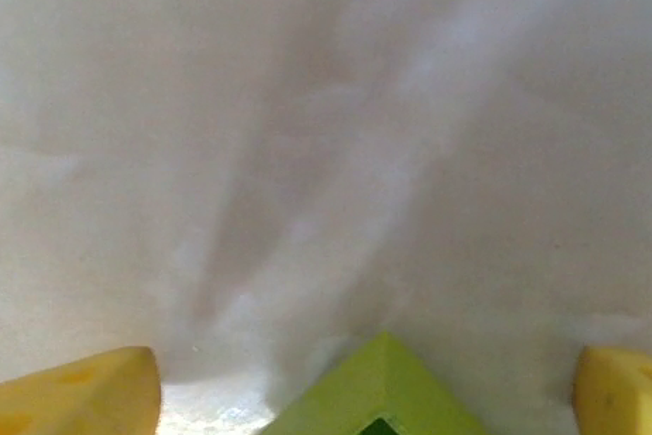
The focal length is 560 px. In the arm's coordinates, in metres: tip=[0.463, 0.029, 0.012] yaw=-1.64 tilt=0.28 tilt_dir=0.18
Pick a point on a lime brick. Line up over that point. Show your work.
Lime brick: pixel (385, 415)
Where the gripper would land: (368, 375)
Gap right in the image ≈ 0.003 m
Gap up in the image ≈ 0.008 m, after correcting for the viewing angle (in raw pixels, the point is below the landing spot)
Image right, in the arm's axes = (cos(yaw), sin(yaw)) = (cos(-1.64), sin(-1.64)) = (-0.069, -0.998)
Image up, in the arm's axes = (-sin(yaw), cos(yaw)) = (0.998, -0.069)
Move = gap right × image right + gap up × image up = 0.003 × (-0.069, -0.998) + 0.008 × (0.998, -0.069) = (0.008, -0.004) m
Target = tip + move = (0.463, 0.029) + (0.008, -0.004) = (0.471, 0.025) m
Length of the move = √(0.008² + (-0.004)²) = 0.009 m
Lined up before moving (within 0.02 m)? 0.009 < 0.02, so yes
